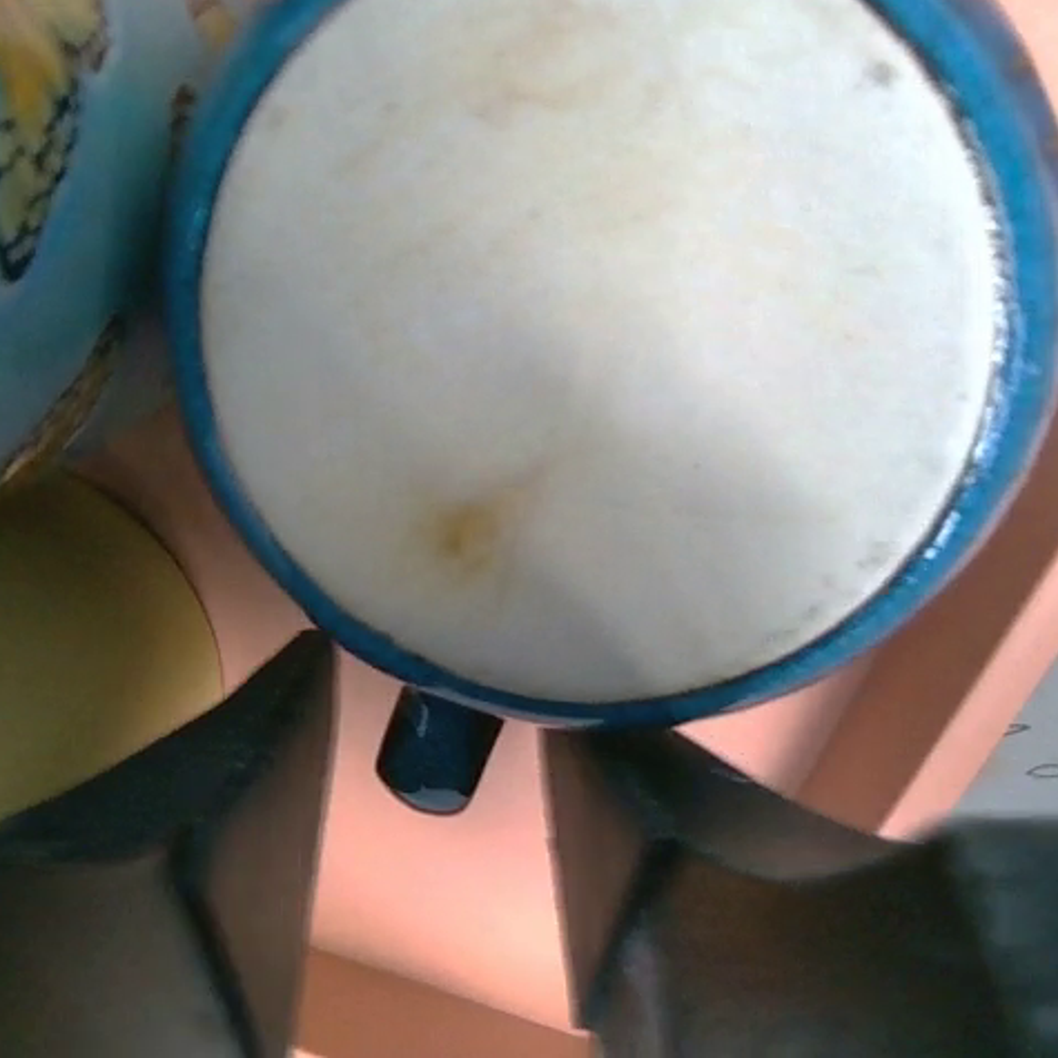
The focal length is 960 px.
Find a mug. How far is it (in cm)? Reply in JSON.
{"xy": [622, 268], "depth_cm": 7.5}
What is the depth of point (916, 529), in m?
0.077
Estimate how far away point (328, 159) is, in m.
0.077
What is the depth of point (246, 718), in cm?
10.6
